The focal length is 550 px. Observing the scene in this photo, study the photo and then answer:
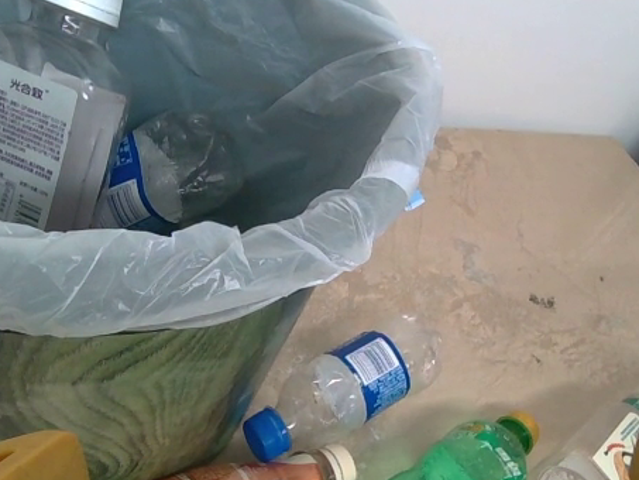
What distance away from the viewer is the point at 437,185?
61.9 cm

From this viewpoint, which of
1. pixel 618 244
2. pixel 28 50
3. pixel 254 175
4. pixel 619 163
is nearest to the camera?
pixel 28 50

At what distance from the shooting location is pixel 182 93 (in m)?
0.332

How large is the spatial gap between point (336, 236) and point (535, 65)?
617 millimetres

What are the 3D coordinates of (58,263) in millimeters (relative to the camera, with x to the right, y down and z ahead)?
(-58, 5, 125)

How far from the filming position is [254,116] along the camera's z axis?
1.059 ft

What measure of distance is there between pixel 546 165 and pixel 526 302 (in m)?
0.253

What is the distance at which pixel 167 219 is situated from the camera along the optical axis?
1.055 feet

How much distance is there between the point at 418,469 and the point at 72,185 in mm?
263

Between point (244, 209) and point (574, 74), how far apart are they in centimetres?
55.2

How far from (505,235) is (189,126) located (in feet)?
1.290

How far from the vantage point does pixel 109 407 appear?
208 mm

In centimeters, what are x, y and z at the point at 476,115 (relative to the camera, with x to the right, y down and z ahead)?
(20.6, -16.4, 71.5)

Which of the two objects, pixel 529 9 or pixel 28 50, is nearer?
pixel 28 50

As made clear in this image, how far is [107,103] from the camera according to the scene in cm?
28.0

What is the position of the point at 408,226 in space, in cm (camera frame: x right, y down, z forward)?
(9.1, -1.4, 56.1)

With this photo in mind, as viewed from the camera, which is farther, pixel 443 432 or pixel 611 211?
pixel 611 211

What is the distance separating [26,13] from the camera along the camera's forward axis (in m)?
0.277

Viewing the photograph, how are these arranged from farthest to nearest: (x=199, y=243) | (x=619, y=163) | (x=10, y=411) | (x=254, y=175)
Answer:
(x=619, y=163), (x=254, y=175), (x=10, y=411), (x=199, y=243)

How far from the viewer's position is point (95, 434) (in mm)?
228

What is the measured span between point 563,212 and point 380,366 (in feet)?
1.291

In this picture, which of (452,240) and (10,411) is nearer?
(10,411)

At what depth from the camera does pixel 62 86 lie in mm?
263
